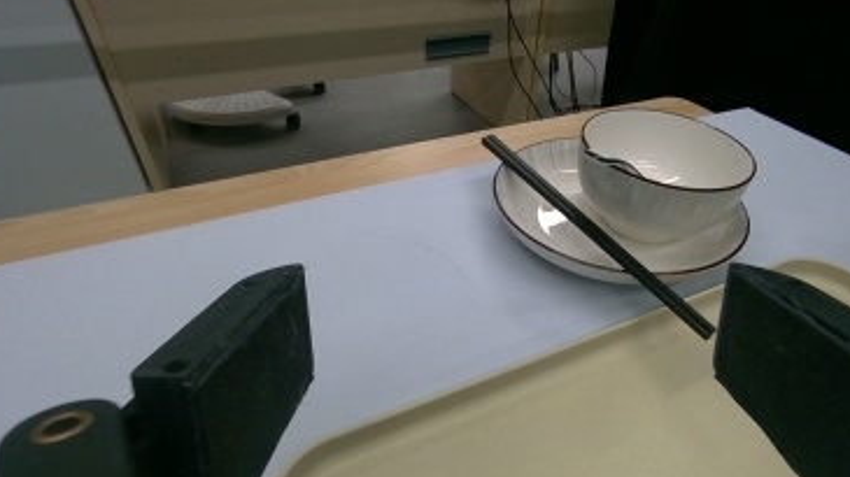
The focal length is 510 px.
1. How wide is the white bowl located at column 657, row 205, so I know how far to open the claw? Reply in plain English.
It measures about 10.8 cm.
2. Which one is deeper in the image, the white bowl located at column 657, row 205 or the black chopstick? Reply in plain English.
The white bowl.
